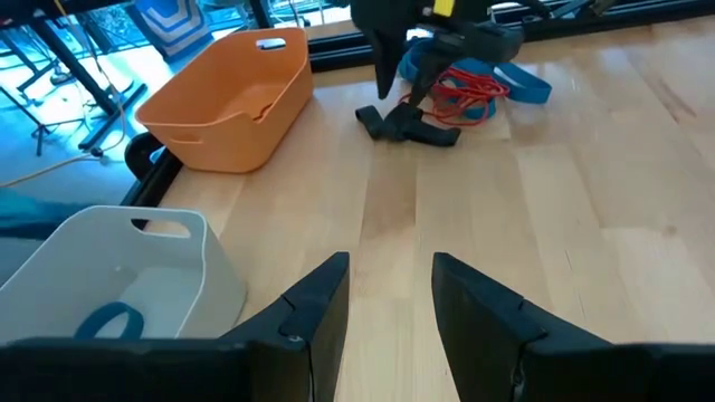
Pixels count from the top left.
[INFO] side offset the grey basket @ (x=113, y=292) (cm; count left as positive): 23
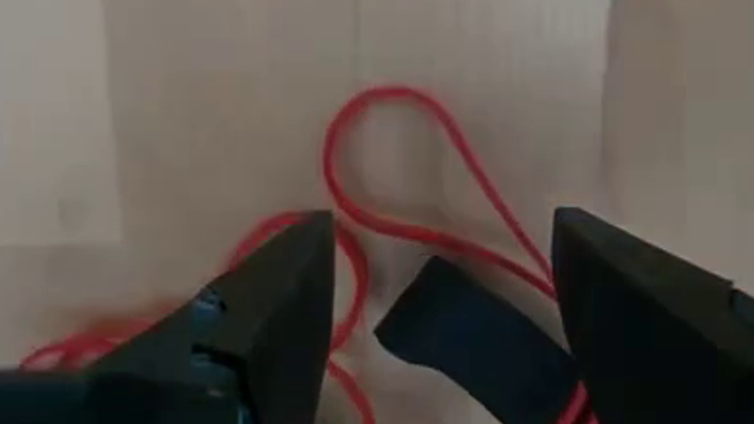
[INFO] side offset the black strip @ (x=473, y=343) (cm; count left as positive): -1
